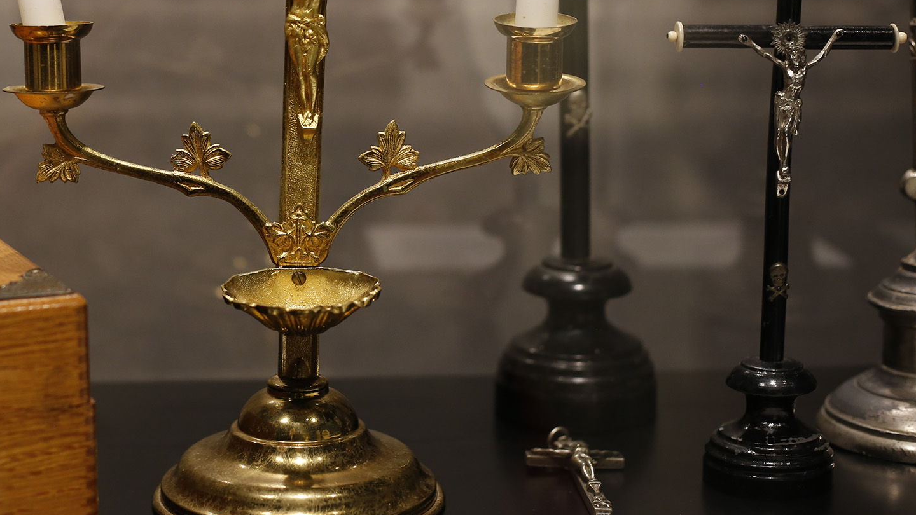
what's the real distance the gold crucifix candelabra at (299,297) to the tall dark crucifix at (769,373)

About 18.4 cm

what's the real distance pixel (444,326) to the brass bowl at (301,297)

About 23.0 cm

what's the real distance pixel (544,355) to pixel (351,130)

About 15.2 cm

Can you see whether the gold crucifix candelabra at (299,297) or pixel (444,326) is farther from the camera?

Pixel (444,326)

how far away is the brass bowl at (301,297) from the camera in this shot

About 67.9 cm

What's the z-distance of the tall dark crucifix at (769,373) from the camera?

About 70.6 cm

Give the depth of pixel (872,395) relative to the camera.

About 75.7 cm

